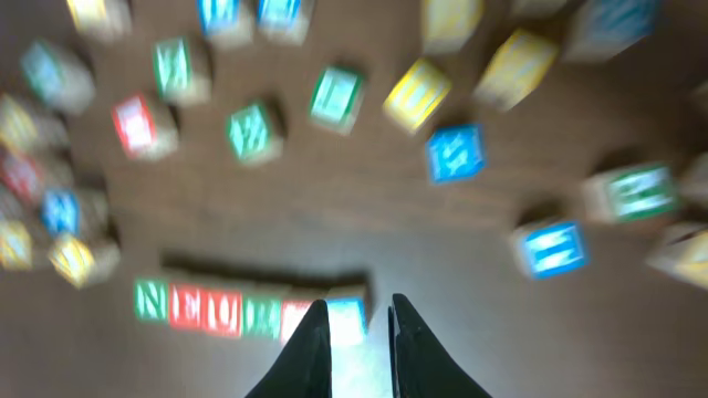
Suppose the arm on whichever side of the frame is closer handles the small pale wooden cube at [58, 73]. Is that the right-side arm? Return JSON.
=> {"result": "no"}
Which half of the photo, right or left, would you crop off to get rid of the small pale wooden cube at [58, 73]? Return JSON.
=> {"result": "left"}
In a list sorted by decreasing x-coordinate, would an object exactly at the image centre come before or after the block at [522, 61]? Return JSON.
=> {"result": "after"}
